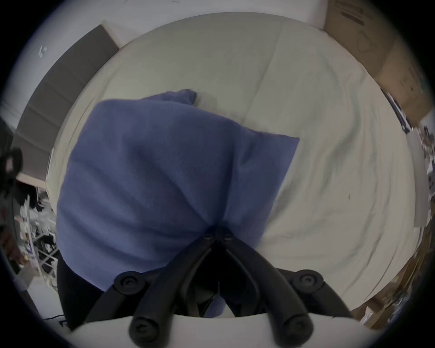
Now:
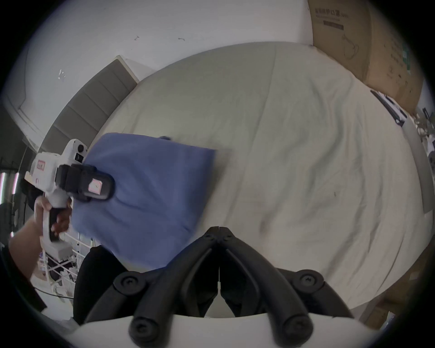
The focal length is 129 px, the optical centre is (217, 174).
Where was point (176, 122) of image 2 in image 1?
[145, 82]
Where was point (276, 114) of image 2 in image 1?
[282, 78]
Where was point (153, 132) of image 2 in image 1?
[117, 97]
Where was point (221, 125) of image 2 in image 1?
[202, 84]
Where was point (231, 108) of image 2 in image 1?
[220, 65]
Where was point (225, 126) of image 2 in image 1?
[208, 86]
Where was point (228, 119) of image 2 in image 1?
[213, 77]
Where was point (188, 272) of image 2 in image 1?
on the gripper
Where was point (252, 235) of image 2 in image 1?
hidden
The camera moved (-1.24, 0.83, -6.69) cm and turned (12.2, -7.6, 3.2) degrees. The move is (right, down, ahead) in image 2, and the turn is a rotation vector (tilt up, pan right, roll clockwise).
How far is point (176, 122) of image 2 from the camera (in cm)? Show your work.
Same point in image 1: (145, 82)
Lens distortion: too large to triangulate
Depth ≈ 27.4 cm
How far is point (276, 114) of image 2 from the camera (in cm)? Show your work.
Same point in image 1: (282, 78)
Lens distortion: too large to triangulate
Depth ≈ 20.0 cm
